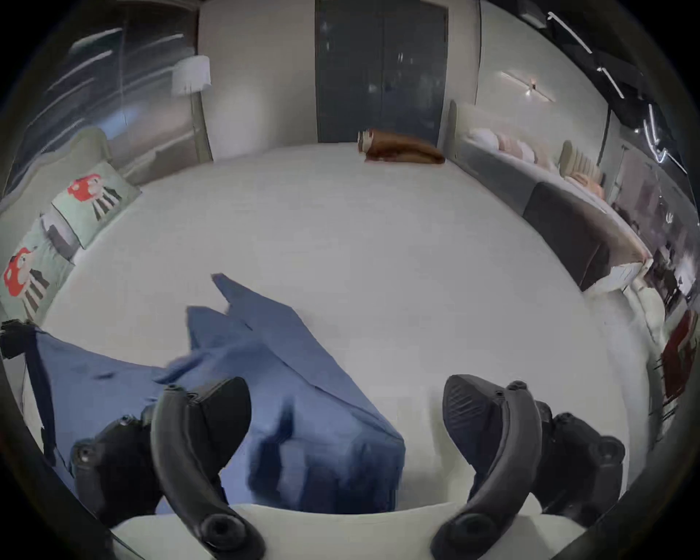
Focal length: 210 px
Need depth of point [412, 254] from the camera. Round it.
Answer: Roughly 26 cm.
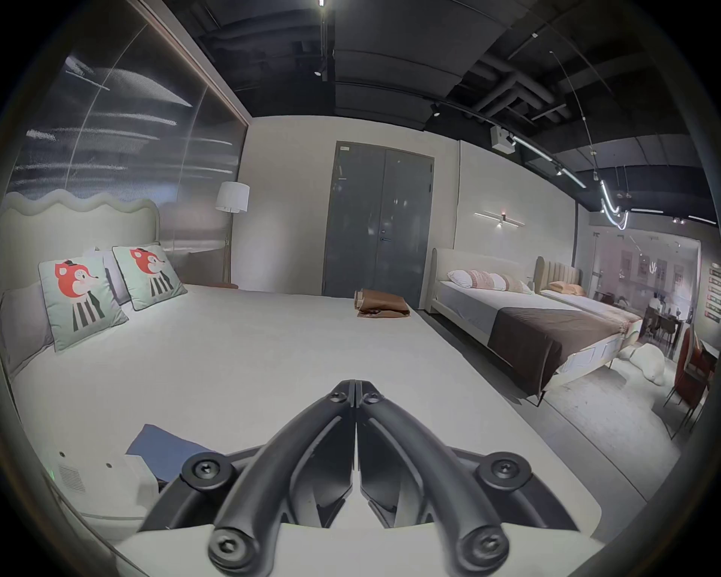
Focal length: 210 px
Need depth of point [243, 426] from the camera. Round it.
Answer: Roughly 32 cm.
